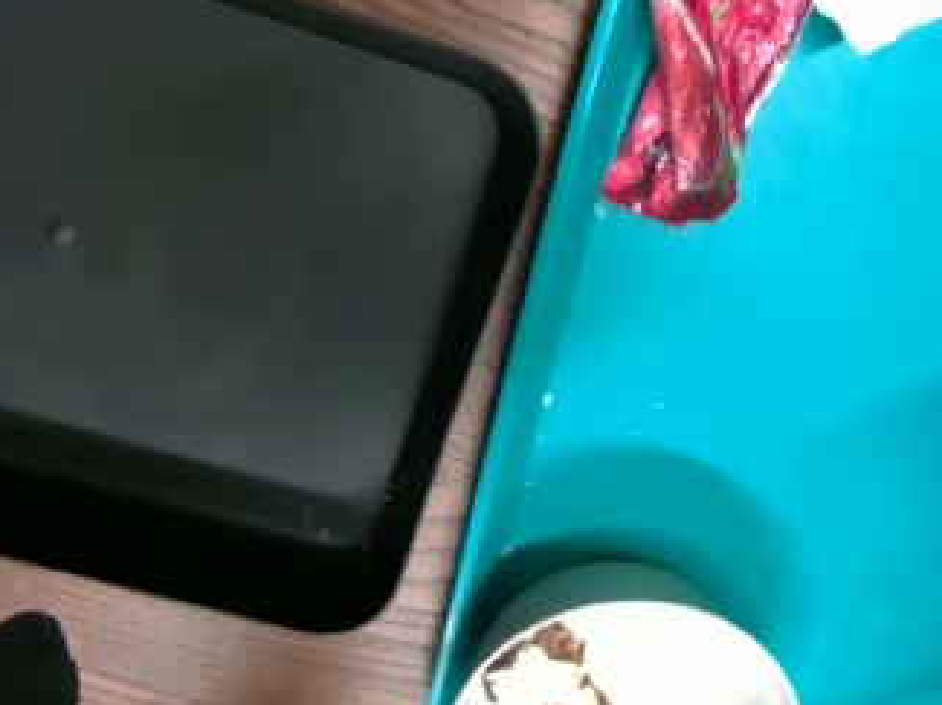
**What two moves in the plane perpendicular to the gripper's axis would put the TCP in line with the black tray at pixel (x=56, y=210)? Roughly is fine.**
It's 0.15 meters left and 0.02 meters down.

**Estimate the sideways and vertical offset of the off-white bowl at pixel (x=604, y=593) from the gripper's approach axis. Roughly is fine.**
Go 0.03 meters right and 0.14 meters down.

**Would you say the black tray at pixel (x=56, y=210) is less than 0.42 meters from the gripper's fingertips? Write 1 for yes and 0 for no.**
1

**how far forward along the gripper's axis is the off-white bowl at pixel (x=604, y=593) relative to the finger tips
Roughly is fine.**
That'd be 0.17 meters.

